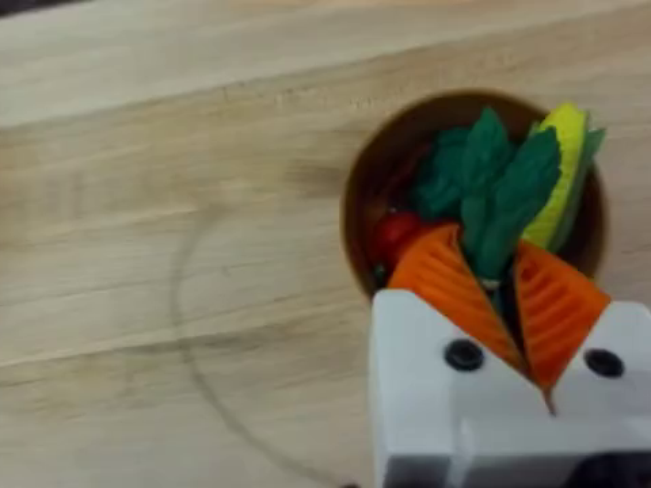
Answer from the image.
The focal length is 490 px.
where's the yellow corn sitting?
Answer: in the brown bowl
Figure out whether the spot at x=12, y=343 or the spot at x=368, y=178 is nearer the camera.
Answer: spot at x=368, y=178
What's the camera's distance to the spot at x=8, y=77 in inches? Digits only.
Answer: 17.3
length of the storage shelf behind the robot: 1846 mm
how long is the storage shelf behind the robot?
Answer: 1846 mm
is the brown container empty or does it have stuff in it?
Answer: it has stuff in it
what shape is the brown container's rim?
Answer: its rim is round, like a circle.
